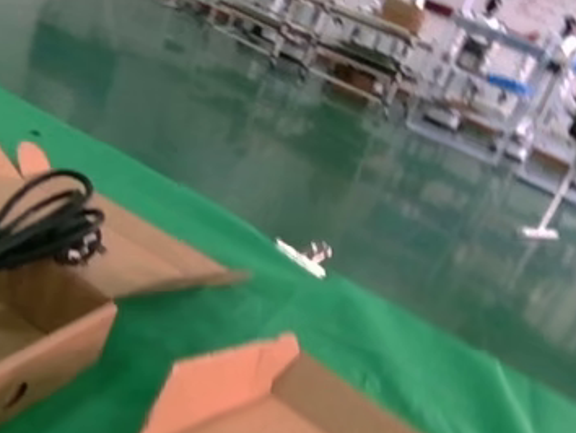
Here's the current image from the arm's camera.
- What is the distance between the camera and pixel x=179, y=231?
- 0.68 metres
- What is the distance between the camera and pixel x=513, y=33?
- 4.97 metres
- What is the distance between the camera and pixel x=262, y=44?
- 5.61 metres
